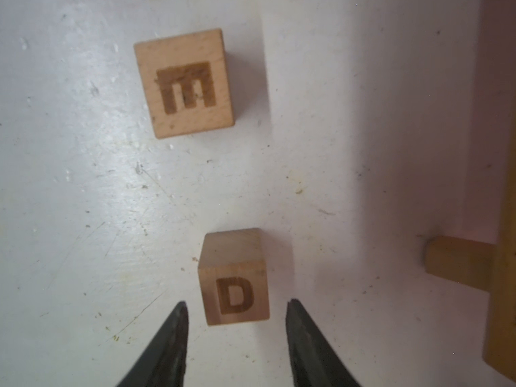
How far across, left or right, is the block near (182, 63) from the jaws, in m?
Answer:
left by 0.021 m
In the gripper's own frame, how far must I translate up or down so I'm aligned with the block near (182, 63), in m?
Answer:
up by 0.087 m
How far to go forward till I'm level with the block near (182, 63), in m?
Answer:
0.025 m
